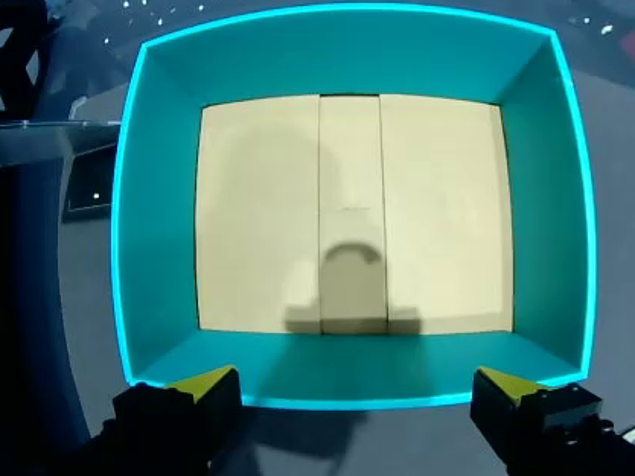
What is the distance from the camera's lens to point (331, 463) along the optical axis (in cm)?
32.7

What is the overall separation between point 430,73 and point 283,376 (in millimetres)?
311

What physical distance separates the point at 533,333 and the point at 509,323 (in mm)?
48

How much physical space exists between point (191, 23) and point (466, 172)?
0.451 meters

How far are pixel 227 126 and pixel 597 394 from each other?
606 mm

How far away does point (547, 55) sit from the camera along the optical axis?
0.194 metres

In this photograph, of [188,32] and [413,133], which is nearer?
[188,32]

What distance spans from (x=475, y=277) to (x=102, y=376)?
53.0 cm

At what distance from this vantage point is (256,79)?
310 mm

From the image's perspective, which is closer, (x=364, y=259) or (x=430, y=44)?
(x=430, y=44)

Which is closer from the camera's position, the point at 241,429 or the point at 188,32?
the point at 188,32

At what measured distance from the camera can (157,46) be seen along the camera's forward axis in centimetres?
23.3

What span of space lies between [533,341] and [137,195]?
39.4 cm

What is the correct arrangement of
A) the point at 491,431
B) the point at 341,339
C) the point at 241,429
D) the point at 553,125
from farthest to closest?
the point at 241,429, the point at 341,339, the point at 553,125, the point at 491,431

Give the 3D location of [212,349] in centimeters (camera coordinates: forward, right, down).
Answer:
(28.8, -10.5, 10.5)

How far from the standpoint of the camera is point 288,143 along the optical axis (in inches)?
13.46

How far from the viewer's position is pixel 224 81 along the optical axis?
30.8 centimetres

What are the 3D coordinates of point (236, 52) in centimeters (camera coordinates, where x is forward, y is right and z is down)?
(26.1, -8.2, -17.3)

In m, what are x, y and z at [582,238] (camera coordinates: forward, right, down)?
(0.181, 0.196, -0.003)

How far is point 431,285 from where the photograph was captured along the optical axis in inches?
12.47

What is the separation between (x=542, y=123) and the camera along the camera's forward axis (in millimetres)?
228

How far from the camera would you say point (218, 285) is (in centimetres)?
34.6

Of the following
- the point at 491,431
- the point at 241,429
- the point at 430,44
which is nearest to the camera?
the point at 491,431
